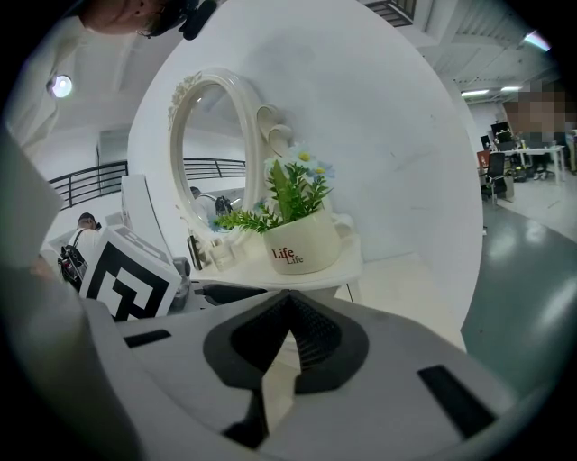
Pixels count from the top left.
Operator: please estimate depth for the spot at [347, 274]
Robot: 16 centimetres.
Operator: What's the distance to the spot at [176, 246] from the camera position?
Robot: 90 centimetres.
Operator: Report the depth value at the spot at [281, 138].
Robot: 26 centimetres.
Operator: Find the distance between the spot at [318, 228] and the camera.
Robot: 18 centimetres.
